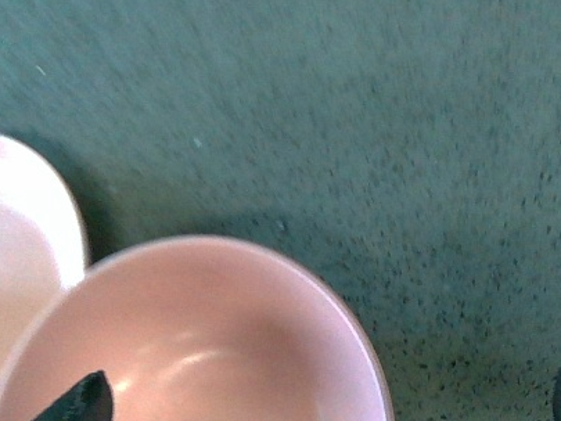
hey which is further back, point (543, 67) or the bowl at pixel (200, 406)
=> Point (543, 67) is further away.
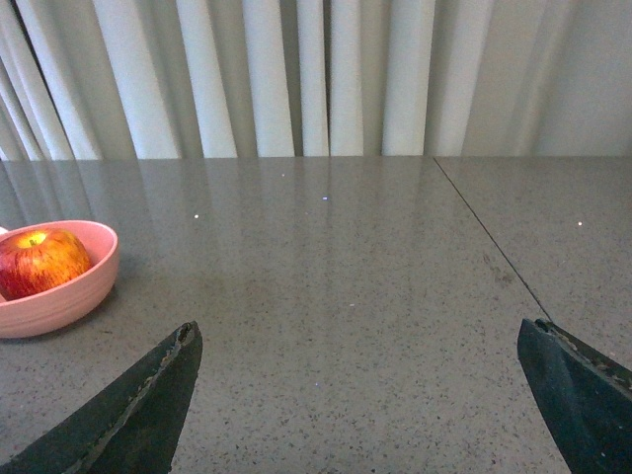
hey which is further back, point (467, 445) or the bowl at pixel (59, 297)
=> The bowl at pixel (59, 297) is further away.
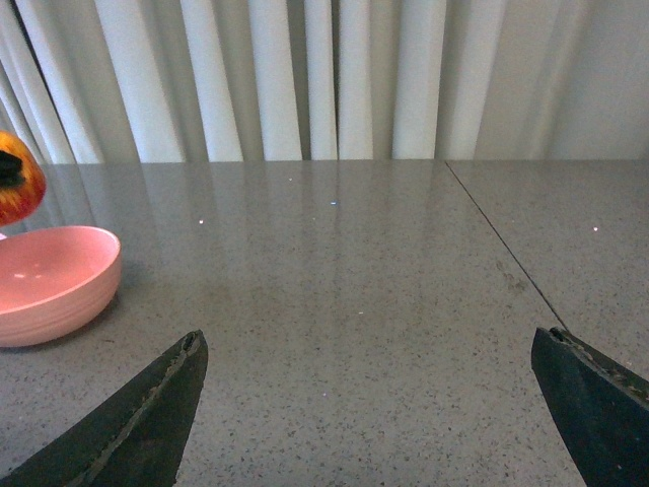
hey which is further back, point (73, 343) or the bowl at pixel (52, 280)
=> The bowl at pixel (52, 280) is further away.
